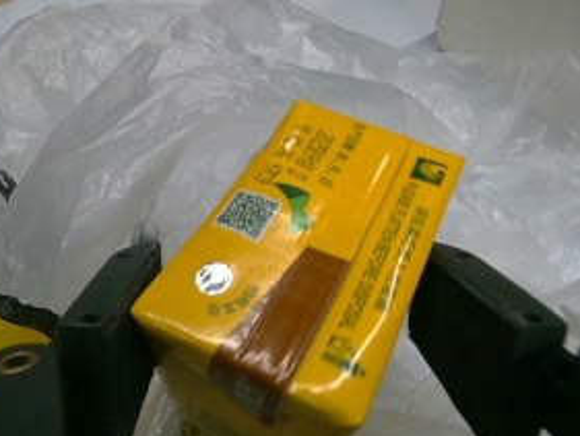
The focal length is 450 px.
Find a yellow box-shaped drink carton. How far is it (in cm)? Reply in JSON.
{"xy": [269, 310], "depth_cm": 6.4}
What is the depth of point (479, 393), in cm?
7.3
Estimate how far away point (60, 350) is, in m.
0.065
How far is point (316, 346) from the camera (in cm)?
6.1
